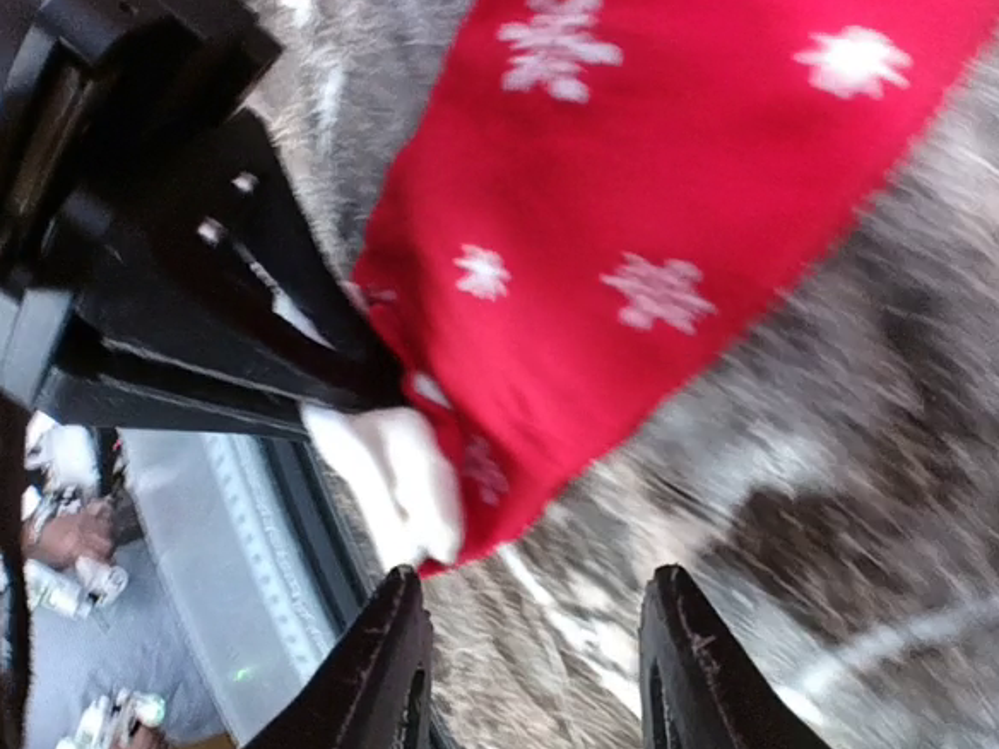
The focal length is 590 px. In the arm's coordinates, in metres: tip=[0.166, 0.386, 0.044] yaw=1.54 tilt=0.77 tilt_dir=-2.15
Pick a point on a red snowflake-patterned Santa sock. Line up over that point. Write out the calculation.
Red snowflake-patterned Santa sock: at (652, 135)
Where the gripper would land: (657, 495)
Error right in the picture ≈ 0.000 m
Error up in the picture ≈ 0.064 m
Picture right, in the arm's axes = (cos(yaw), sin(yaw)) = (cos(1.54), sin(1.54)) = (0.031, 1.000)
Picture up, in the arm's axes = (-sin(yaw), cos(yaw)) = (-1.000, 0.031)
Move = error right · picture right + error up · picture up = 0.000 · (0.031, 1.000) + 0.064 · (-1.000, 0.031) = (-0.064, 0.002) m
Goal = tip + move = (0.166, 0.386) + (-0.064, 0.002) = (0.102, 0.388) m
Distance to move = √((-0.064)² + 0.002²) = 0.064 m
Lined up before moving (within 0.02 m)? 0.064 ≥ 0.02, so no
